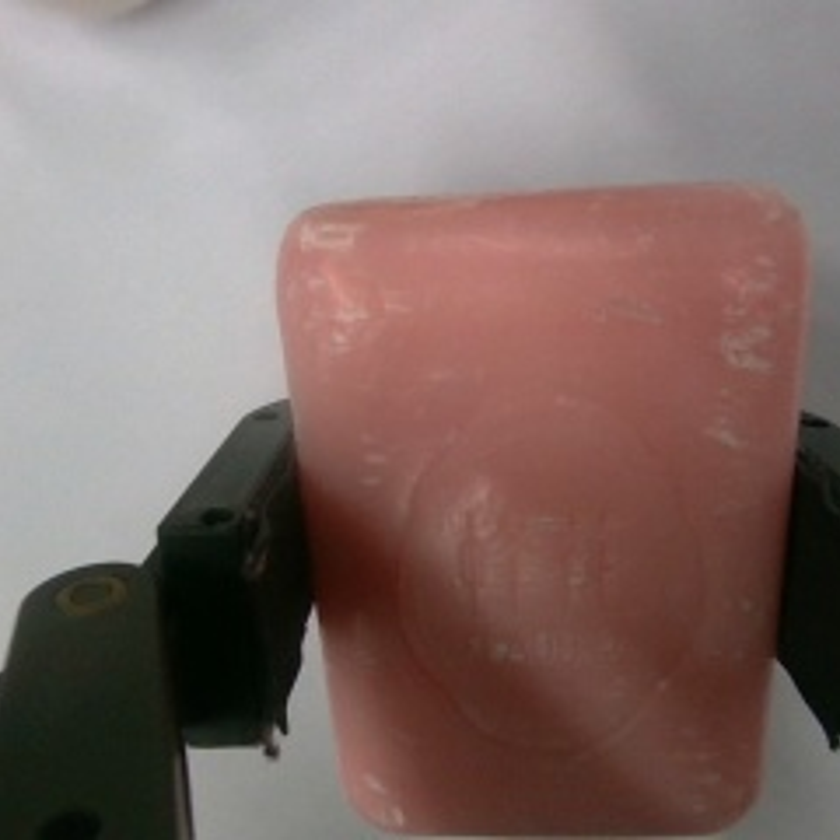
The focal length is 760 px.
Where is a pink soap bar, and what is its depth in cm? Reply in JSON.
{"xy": [544, 341], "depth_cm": 6.3}
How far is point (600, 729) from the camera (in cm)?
7.4
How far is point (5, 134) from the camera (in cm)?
13.5
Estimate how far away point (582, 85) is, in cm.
12.4
